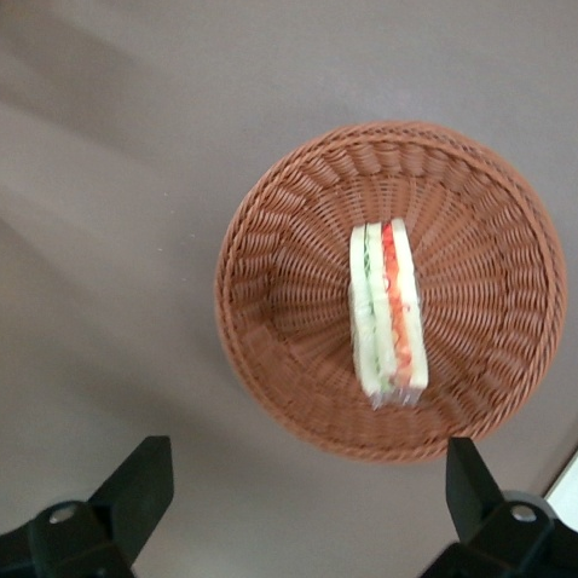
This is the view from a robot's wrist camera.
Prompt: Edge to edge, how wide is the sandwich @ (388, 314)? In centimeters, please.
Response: about 5.2 cm

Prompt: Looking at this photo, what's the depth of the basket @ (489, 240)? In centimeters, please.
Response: about 41.6 cm

